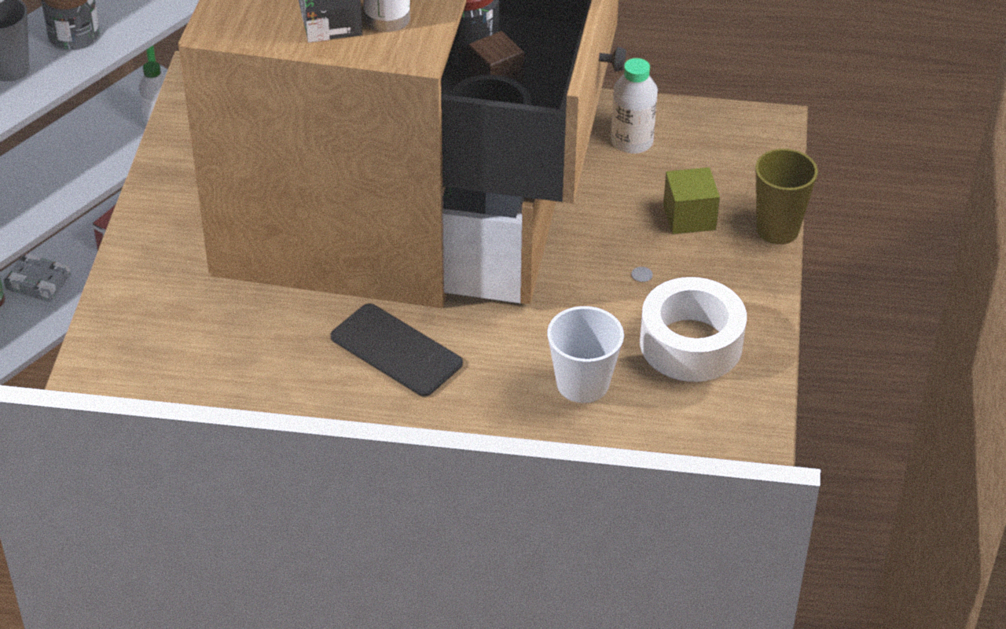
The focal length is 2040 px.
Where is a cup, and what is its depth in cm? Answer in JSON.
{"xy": [783, 193], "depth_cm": 232.9}
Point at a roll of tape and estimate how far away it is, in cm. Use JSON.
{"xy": [691, 351], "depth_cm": 221.2}
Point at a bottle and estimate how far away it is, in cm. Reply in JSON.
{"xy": [633, 108], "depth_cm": 246.1}
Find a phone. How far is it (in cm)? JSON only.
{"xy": [397, 349], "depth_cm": 226.5}
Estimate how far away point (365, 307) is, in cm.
231.0
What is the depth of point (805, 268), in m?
3.705
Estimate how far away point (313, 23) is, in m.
2.106
